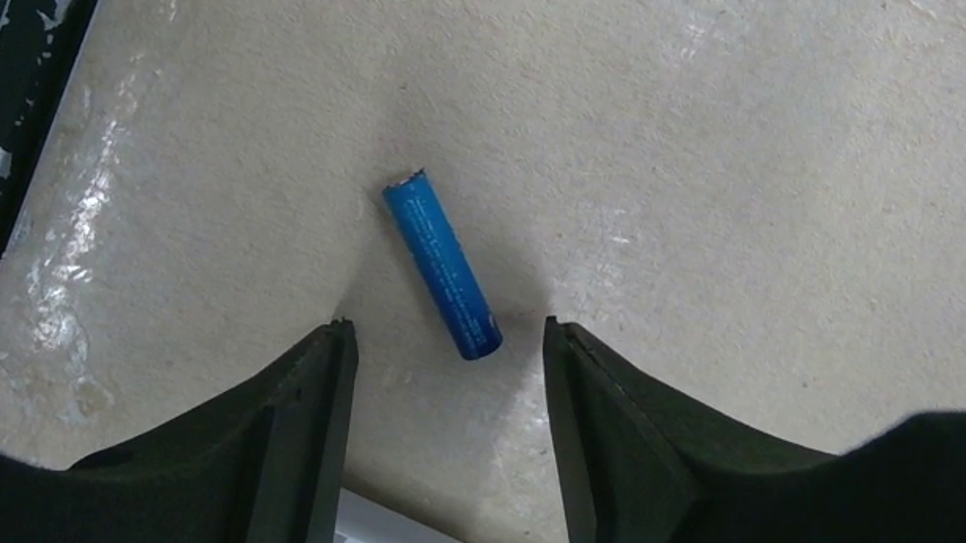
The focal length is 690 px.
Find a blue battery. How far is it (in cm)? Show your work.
Pixel: (411, 199)
Endpoints: (403, 182), (486, 355)
Size in the image = sqrt((486 - 403)^2 + (355 - 182)^2) = 192 px
Physical size ≈ 4.3 cm
Distance = focal length * physical size / size in the image = 690 * 4.3 / 192 = 15.5 cm
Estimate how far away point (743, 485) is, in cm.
4.7
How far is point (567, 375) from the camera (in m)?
0.12
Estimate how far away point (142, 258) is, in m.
0.15
